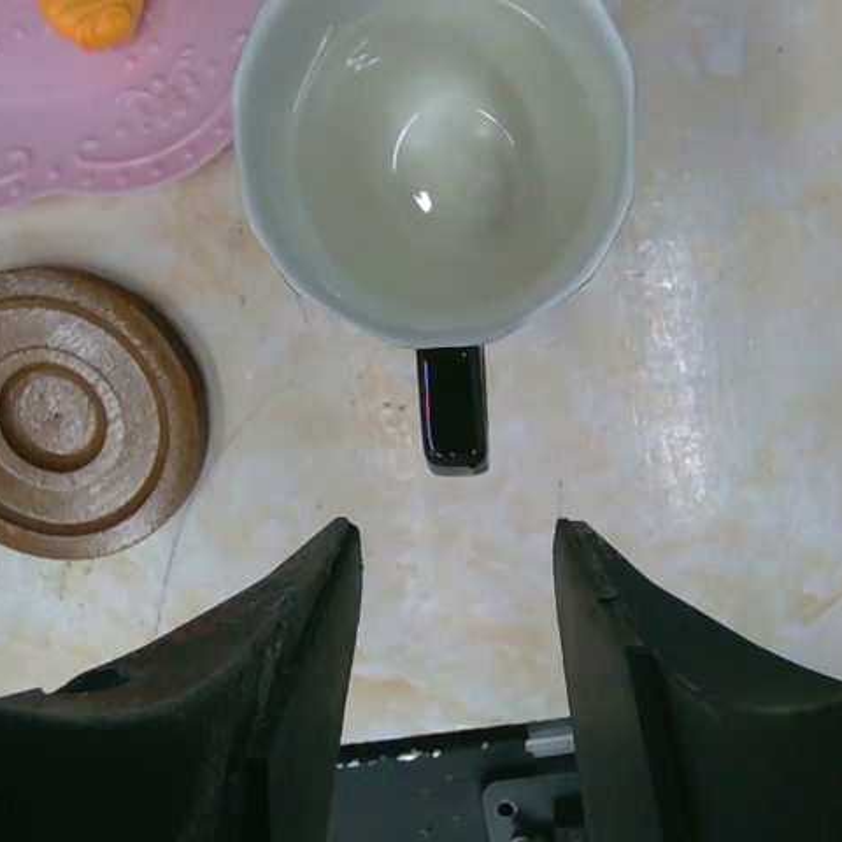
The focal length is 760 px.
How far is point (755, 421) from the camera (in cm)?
28.0
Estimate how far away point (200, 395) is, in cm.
27.7
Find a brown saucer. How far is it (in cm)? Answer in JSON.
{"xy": [55, 395], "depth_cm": 27.6}
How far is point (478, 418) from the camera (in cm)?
18.2
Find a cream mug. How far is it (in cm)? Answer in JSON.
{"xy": [374, 228], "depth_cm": 17.5}
